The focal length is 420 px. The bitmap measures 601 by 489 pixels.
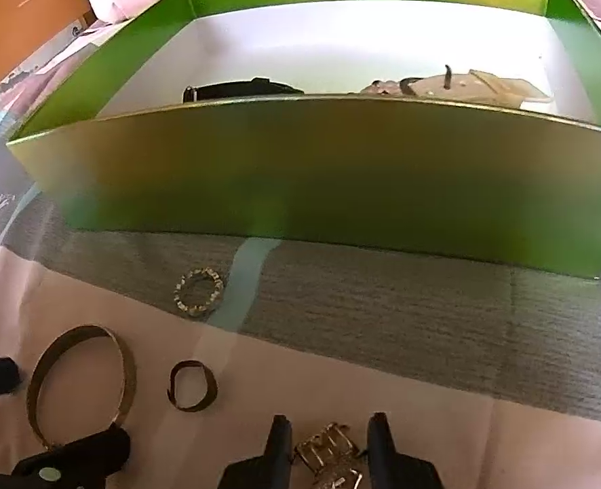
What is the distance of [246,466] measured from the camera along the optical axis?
0.086 metres

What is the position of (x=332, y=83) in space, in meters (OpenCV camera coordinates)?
(0.019, -0.104, 0.255)

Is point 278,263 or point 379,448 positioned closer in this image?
point 379,448

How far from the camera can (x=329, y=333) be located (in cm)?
14.6

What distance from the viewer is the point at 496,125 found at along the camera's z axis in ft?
0.346

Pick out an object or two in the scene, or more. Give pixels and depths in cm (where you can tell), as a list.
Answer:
- green box (336,178): 14.1 cm
- black strap (235,89)

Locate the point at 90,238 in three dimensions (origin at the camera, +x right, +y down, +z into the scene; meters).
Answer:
(-0.114, -0.008, 0.209)

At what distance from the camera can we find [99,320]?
0.565 ft

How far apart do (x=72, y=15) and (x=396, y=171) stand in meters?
0.703

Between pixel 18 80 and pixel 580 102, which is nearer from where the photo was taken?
pixel 580 102

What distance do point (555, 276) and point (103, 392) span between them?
18.7cm

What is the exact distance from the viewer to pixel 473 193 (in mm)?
127

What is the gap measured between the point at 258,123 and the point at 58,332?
13.5cm

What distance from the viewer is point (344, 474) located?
0.372ft

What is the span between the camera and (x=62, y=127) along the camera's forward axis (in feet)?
0.501

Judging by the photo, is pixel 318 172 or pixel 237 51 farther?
pixel 237 51

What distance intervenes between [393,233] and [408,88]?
0.180 feet

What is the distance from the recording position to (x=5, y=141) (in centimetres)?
34.3
